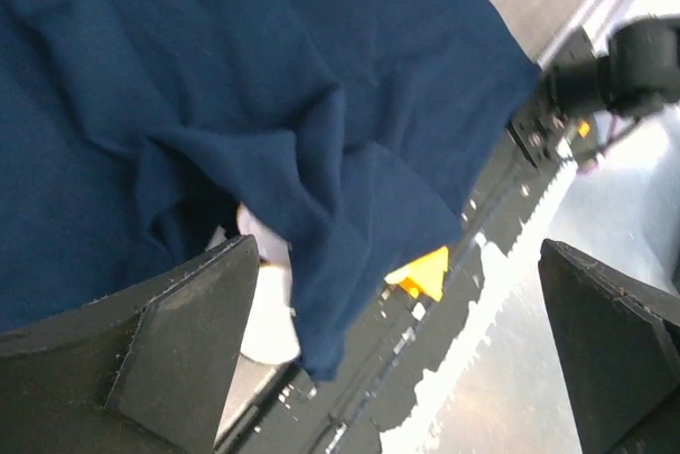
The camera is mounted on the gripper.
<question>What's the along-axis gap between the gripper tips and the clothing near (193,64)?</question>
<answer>17.0 centimetres</answer>
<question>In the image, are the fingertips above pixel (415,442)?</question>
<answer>yes</answer>
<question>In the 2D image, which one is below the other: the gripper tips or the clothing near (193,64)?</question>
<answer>the gripper tips</answer>
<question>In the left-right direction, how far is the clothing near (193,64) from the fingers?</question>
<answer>left: 12.9 centimetres</answer>
